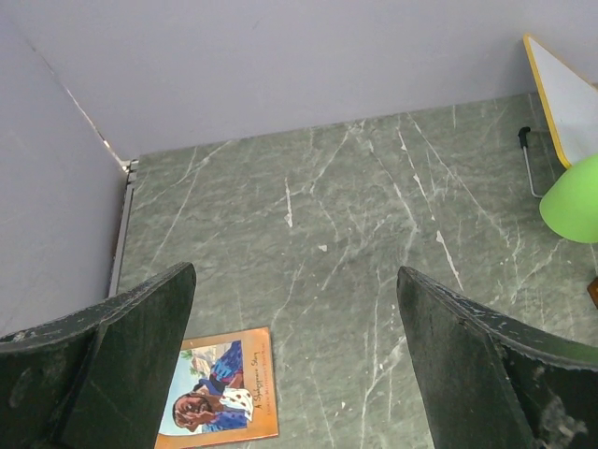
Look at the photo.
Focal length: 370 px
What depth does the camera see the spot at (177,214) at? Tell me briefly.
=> The spot at (177,214) lies at roughly 0.627 meters from the camera.
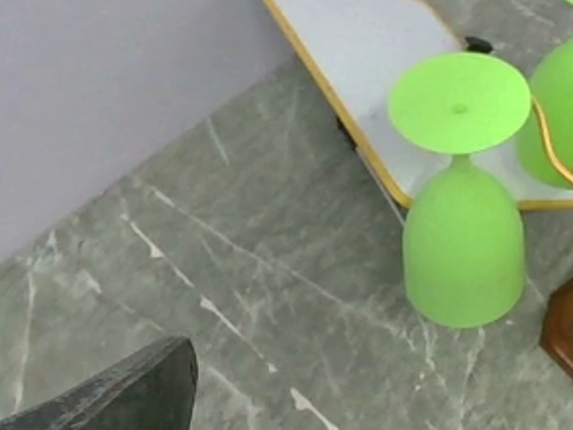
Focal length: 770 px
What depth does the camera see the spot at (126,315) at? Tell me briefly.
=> The spot at (126,315) lies at roughly 0.664 meters from the camera.
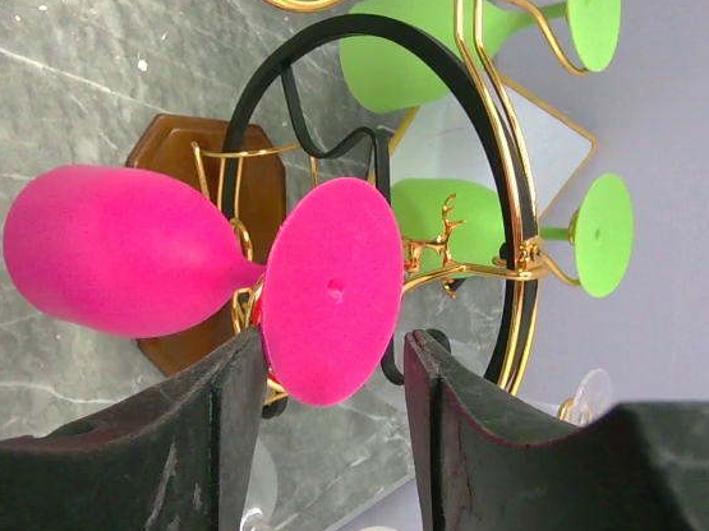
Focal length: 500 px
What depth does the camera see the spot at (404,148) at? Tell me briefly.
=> The spot at (404,148) lies at roughly 0.442 meters from the camera.
